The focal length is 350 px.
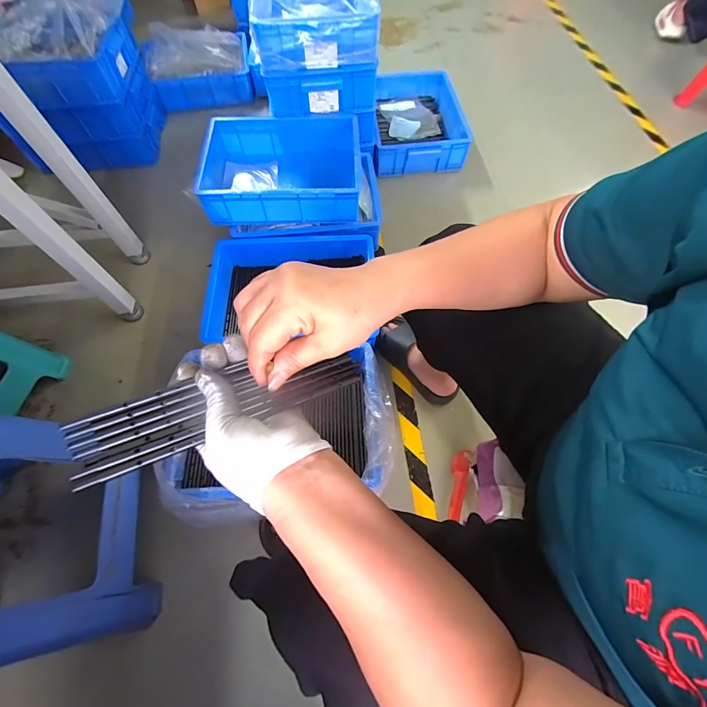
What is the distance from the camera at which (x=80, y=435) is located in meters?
0.26

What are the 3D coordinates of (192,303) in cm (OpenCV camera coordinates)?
(-45.9, -14.2, 98.7)

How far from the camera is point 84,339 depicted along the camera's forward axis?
0.93m

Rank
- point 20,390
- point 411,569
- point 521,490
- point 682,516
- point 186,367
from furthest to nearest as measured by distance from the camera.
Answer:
point 20,390, point 521,490, point 186,367, point 411,569, point 682,516

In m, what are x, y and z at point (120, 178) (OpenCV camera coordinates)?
(-0.837, -0.627, 1.244)

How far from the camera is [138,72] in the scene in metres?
1.18

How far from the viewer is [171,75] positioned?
1.36 metres

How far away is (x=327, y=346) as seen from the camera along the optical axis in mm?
254

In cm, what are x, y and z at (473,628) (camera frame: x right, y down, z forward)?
(7.5, 17.4, 21.9)

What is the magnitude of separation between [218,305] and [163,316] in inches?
7.19

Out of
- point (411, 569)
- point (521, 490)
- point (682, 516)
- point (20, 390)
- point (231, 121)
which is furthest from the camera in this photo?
point (231, 121)

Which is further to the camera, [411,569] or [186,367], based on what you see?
[186,367]

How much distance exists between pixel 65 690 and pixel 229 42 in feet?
6.69

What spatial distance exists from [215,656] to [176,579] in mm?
192

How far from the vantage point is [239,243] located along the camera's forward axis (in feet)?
2.98

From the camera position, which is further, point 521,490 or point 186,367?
point 521,490

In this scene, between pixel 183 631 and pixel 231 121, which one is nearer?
pixel 183 631

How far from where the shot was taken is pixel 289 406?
29.1 centimetres

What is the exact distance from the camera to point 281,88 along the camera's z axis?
0.93 metres

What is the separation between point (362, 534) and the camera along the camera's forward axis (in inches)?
8.89

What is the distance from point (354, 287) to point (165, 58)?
168.4cm

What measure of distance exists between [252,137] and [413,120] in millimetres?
577

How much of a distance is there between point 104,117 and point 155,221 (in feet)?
1.20
